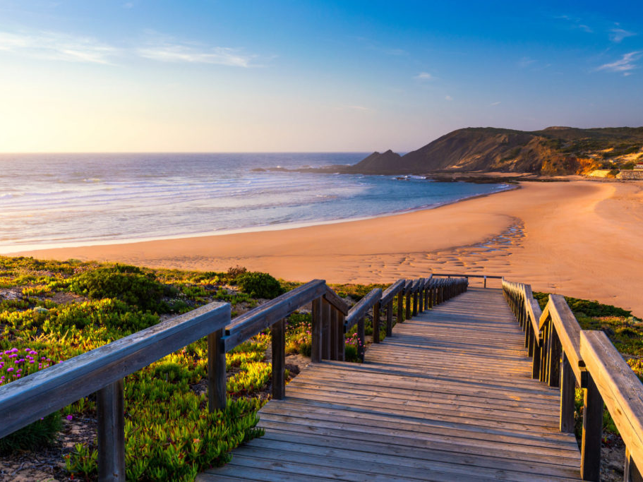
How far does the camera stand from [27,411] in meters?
1.79

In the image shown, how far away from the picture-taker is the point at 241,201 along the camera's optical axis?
2009 inches

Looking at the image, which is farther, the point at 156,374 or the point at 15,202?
the point at 15,202

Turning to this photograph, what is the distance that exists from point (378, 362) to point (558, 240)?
2841 cm

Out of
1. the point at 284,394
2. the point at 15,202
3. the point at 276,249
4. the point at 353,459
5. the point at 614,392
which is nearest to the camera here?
the point at 614,392

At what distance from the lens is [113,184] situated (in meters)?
72.6

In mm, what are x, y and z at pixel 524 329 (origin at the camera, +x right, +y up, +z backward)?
(4201, -1847, -9921)

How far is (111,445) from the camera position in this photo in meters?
2.33

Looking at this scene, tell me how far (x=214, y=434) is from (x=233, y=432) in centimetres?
14

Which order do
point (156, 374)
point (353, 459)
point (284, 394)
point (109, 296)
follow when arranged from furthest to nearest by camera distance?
point (109, 296)
point (156, 374)
point (284, 394)
point (353, 459)

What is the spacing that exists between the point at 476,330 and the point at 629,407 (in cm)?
807

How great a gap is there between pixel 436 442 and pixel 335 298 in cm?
233

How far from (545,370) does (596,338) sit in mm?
2300

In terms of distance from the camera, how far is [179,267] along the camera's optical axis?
71.8 feet

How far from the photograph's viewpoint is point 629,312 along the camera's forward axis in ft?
51.2

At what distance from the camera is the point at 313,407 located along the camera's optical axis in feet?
12.6

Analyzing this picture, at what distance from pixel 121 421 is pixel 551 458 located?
2630 millimetres

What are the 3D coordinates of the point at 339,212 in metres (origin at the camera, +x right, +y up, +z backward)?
(1.70, 2.74, -46.19)

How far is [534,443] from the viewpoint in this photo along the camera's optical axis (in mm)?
3295

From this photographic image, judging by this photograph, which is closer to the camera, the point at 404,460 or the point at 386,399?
the point at 404,460

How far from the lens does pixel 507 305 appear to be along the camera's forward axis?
14905 millimetres

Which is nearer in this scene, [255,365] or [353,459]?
[353,459]

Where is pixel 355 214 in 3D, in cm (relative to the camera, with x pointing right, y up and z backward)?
(325, 258, -4580)
